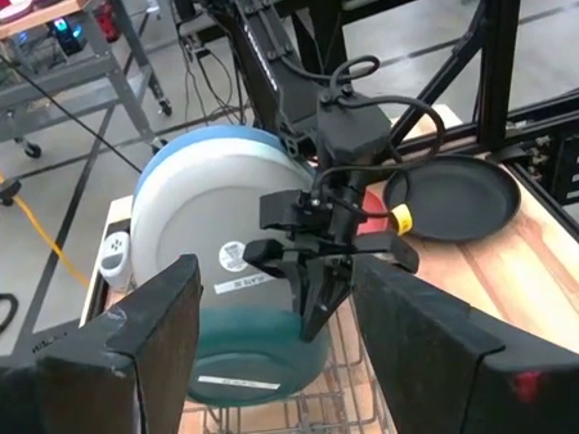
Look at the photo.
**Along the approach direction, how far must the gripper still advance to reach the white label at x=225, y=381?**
Around 228 mm to go.

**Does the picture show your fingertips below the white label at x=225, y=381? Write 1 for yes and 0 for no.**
0.

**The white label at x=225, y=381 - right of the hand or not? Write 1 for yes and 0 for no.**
0

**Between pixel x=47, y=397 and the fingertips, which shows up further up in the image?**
The fingertips are further up in the image.

